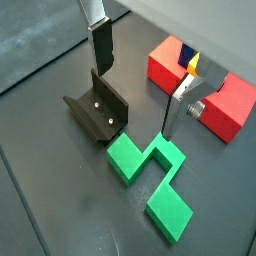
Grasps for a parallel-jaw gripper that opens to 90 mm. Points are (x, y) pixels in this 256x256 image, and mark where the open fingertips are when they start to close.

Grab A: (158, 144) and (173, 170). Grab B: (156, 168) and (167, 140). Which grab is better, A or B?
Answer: B

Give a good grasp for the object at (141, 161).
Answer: [[136, 199], [180, 187]]

